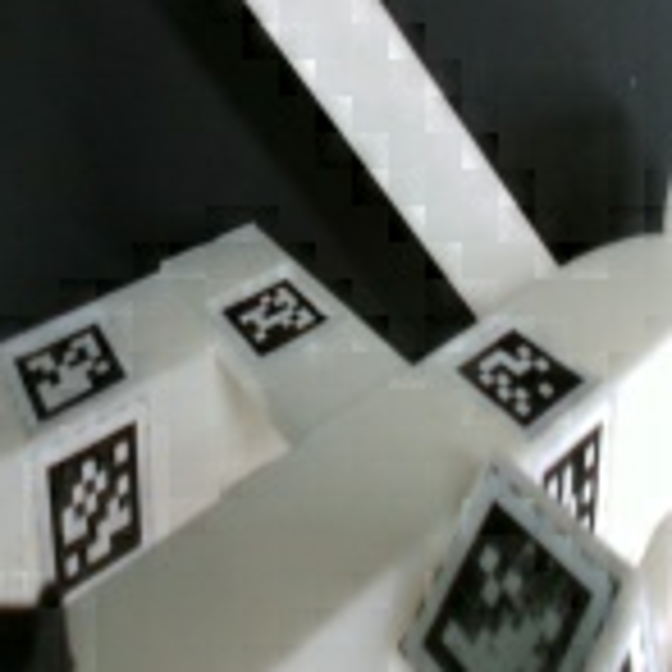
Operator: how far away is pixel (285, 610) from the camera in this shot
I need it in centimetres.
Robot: About 11.6cm.
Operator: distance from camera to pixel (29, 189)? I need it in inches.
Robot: It's 7.8in away.
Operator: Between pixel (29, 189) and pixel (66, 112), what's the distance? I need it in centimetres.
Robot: The distance is about 1.6cm.
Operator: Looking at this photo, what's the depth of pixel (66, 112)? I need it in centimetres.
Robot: 19.5cm or so.
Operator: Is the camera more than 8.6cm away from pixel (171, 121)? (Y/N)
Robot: Y
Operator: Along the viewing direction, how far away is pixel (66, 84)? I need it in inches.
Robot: That's 7.6in.
